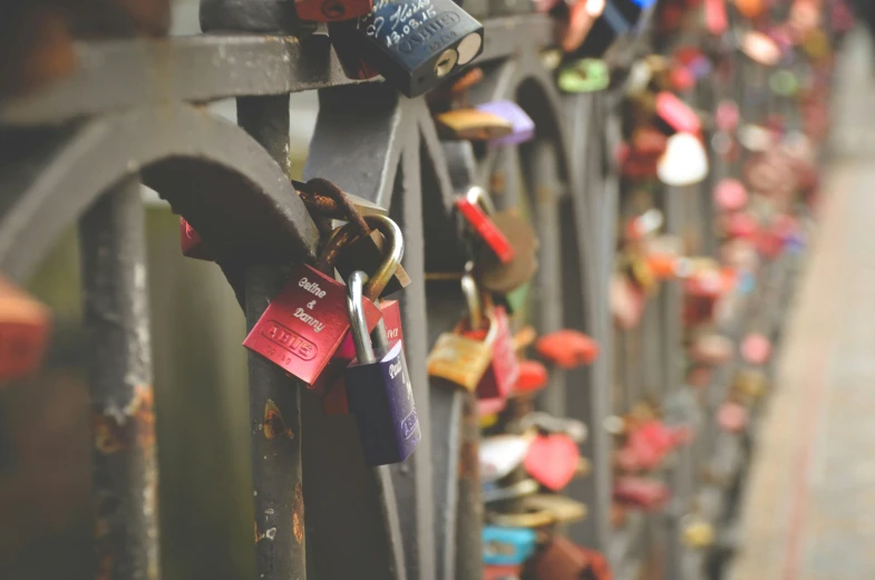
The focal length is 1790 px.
Can you tell how far the gold padlock at (464, 348) is from the camera?
Answer: 90.9 centimetres
What's the distance from my viewpoint to the padlock at (378, 387)?
Answer: 71.2 centimetres
Which sits in front relative to the camera, the lock shackle at (359, 318) or the heart-shaped padlock at (553, 461)?
Answer: the lock shackle
In the actual world, the heart-shaped padlock at (553, 461) is how far from the gold padlock at (464, 348)?
Answer: 22.1 centimetres
